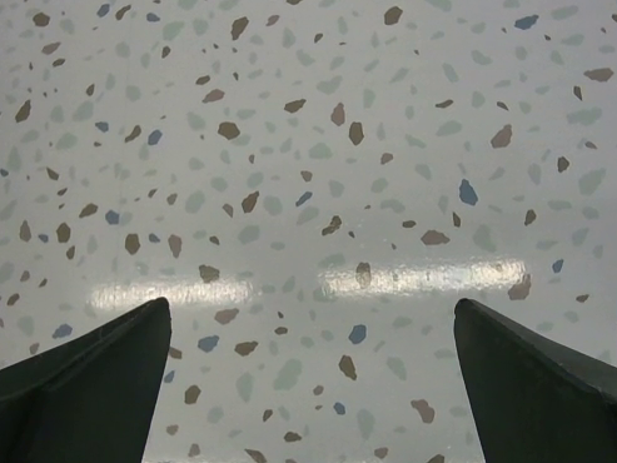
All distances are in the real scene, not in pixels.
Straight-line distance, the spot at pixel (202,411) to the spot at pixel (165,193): 18.6 centimeters.
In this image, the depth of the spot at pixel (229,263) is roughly 40.7 centimeters.
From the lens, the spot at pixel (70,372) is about 8.9 centimeters away.
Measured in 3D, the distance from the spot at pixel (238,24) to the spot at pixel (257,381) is 31.9 centimeters.
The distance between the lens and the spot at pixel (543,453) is 8.9 centimeters.
